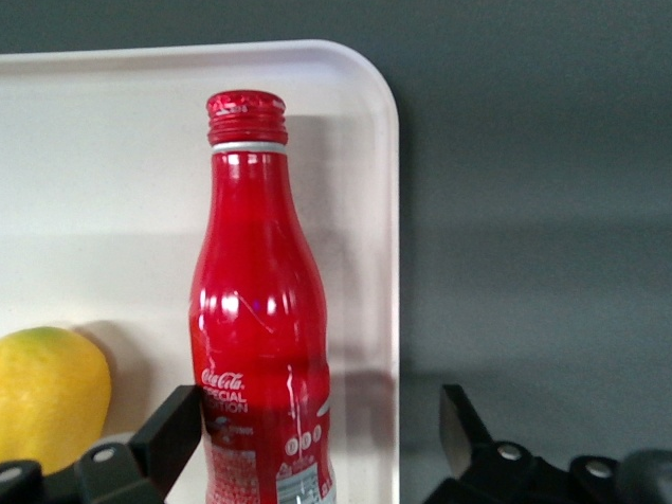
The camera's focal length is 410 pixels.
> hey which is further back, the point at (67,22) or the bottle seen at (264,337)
point at (67,22)
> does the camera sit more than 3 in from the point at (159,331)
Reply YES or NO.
YES
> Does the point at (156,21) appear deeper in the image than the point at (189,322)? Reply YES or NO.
YES
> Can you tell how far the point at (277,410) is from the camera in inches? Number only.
5.3
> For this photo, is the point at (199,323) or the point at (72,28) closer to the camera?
point at (199,323)
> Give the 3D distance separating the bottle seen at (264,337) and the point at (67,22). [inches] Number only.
6.7
